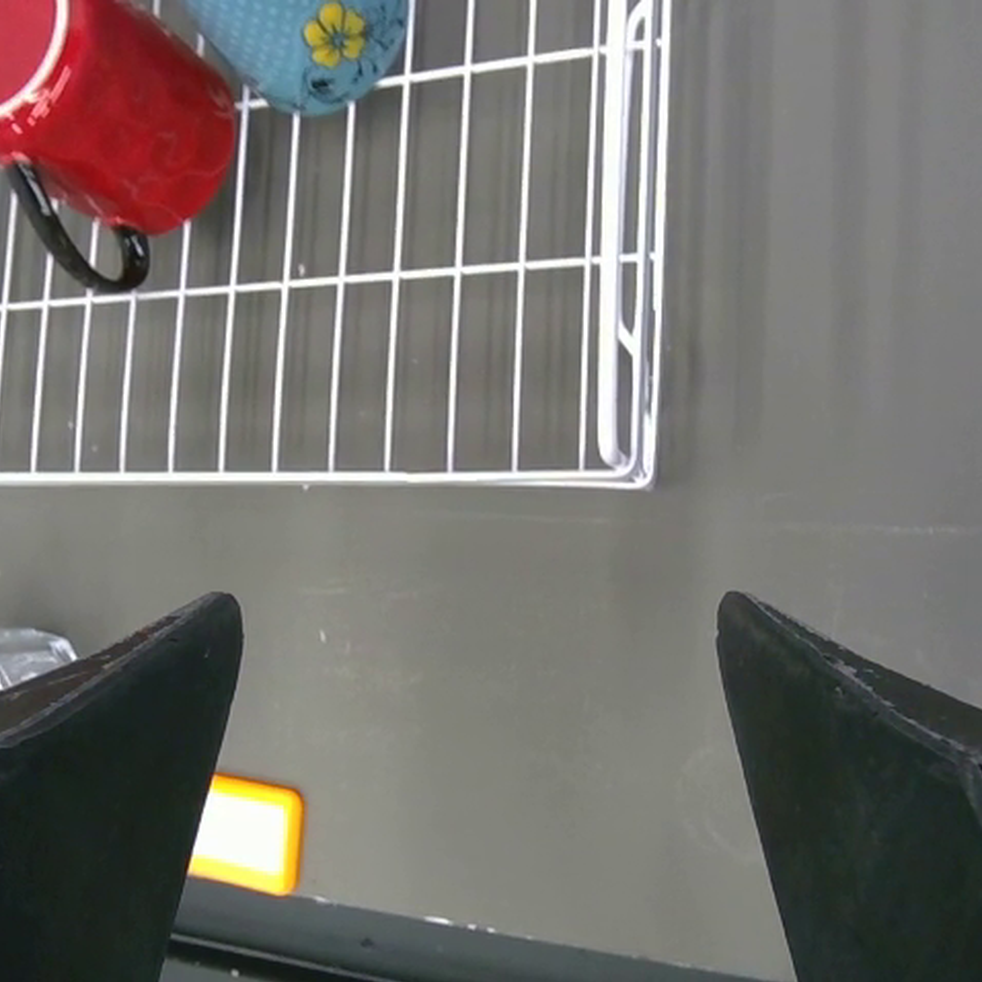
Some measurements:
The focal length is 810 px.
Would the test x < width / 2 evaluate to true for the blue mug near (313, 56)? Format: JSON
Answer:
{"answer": "yes"}
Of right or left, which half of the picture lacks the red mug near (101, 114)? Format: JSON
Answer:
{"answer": "right"}
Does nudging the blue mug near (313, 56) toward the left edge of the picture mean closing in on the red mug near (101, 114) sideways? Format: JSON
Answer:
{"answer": "yes"}
